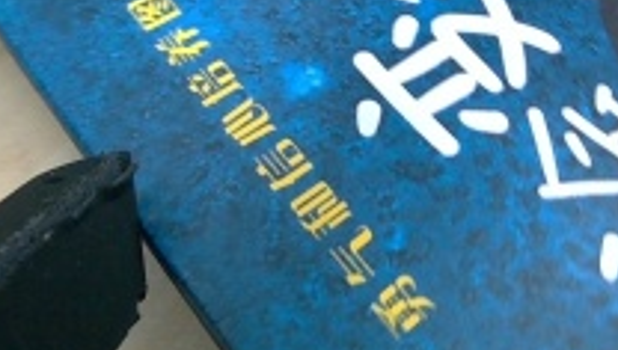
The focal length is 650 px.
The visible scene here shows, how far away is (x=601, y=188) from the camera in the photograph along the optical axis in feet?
0.32

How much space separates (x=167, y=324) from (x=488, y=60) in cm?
8.2

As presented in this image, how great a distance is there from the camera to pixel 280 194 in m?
0.10

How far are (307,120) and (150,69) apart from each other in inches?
1.07

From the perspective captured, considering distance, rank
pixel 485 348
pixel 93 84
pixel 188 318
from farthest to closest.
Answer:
pixel 188 318 → pixel 93 84 → pixel 485 348

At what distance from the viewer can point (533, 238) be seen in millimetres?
93

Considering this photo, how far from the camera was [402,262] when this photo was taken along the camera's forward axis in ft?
0.30

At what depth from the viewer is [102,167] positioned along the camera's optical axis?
0.271 feet

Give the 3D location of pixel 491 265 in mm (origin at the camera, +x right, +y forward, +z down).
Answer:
(27, 92, 13)

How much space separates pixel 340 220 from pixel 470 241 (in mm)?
19

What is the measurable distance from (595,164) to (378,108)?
0.04 metres

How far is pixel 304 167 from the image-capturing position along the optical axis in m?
0.10

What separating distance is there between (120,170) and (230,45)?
1.39 inches

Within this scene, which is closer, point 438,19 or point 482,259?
point 482,259

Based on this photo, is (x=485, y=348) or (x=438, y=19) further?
(x=438, y=19)

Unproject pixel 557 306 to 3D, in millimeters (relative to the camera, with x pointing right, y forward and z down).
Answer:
(35, 89, 19)

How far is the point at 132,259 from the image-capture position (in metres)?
0.09

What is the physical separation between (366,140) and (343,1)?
32 mm

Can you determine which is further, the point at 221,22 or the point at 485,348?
the point at 221,22

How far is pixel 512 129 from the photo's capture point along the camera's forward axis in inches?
3.99

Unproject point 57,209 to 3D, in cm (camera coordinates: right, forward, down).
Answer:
(-2.6, 7.3, 0.3)

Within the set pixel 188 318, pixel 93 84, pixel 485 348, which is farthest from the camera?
pixel 188 318

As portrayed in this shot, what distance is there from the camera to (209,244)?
3.73 inches
